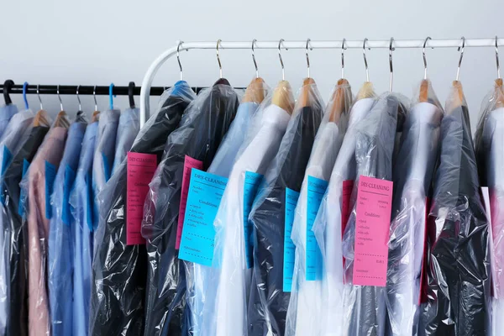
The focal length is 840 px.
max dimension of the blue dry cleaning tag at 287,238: 0.18 meters
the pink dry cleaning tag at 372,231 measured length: 0.19 meters
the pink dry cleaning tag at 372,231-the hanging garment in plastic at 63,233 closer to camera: the pink dry cleaning tag
